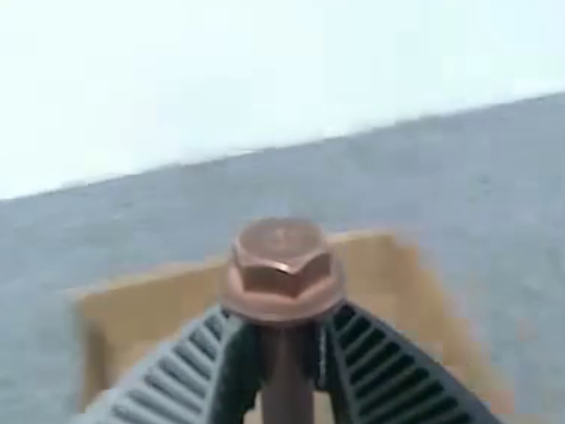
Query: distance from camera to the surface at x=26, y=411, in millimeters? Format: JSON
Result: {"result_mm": 291}
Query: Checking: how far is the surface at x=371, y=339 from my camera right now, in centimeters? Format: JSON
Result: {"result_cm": 10.9}
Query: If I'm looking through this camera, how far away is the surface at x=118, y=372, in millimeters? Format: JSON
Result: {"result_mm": 294}
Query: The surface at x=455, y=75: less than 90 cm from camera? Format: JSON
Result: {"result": true}
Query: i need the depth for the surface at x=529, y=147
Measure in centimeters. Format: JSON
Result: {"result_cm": 44.7}
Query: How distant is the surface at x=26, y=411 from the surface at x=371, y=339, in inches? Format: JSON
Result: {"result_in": 8.9}
